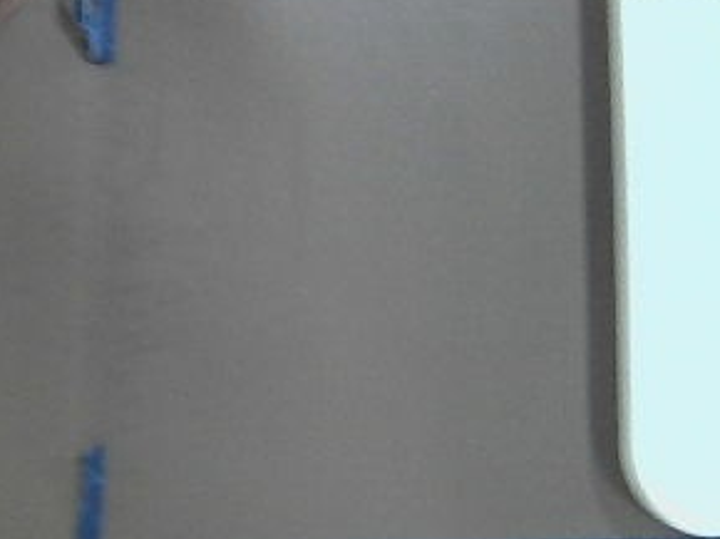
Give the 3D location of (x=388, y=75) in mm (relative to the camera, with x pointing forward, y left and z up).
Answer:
(466, -10, 75)

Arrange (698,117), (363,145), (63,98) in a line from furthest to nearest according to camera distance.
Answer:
(698,117) → (363,145) → (63,98)

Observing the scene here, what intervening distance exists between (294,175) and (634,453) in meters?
0.171

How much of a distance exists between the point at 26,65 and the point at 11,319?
95 mm

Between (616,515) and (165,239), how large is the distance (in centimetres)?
20.4

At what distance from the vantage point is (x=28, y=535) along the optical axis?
0.387m

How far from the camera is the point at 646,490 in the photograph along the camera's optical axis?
0.463 metres

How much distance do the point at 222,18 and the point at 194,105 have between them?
37 mm

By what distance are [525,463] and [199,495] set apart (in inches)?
5.01

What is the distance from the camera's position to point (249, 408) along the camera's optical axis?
42.1cm

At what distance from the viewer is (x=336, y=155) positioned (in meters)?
0.453

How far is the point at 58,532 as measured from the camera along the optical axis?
1.280 feet

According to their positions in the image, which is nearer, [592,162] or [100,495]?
[100,495]

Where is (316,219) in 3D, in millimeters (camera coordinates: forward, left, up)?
(445, 17, 19)

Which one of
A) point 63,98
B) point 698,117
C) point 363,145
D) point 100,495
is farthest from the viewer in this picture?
point 698,117

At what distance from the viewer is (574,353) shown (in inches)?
18.36

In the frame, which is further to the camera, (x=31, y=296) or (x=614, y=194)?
(x=614, y=194)

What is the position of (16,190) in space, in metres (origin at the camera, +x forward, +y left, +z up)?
(0.411, 0.124, 0.030)

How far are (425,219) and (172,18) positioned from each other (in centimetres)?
12.4

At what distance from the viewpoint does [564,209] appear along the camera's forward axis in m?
0.478

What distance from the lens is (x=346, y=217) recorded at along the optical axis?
1.472ft

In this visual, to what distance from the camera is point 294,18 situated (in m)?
0.459

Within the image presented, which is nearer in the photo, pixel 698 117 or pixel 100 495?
pixel 100 495
